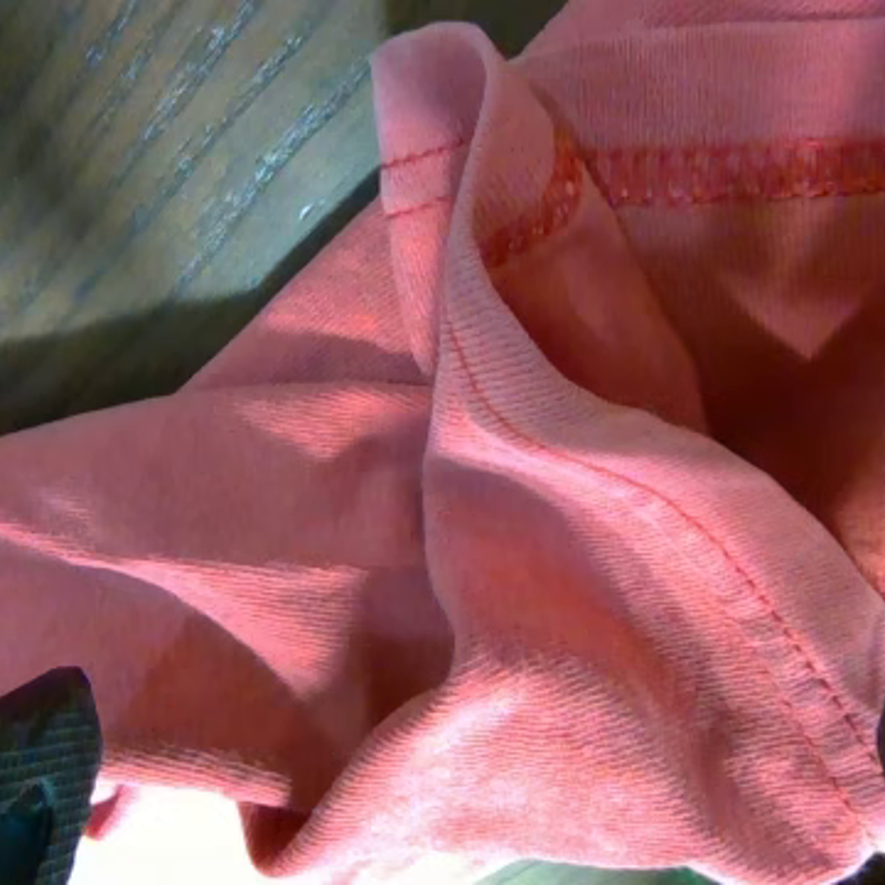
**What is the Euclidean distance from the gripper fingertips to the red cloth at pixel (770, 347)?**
69 mm

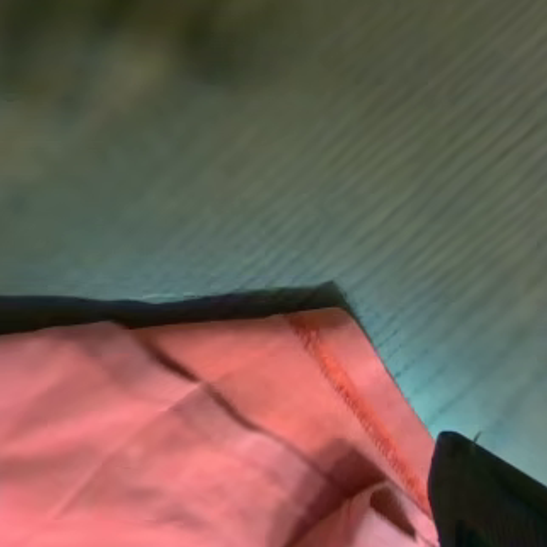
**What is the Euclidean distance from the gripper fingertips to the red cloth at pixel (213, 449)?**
108 mm

